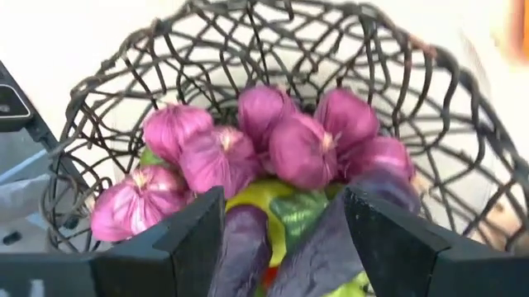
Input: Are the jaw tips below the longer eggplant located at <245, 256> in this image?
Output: no
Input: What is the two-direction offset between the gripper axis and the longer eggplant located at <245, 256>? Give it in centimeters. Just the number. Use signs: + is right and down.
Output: [-2.1, 5.9]
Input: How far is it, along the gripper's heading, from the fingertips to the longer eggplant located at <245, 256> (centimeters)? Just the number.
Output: 3.1
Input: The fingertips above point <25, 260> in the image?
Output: yes
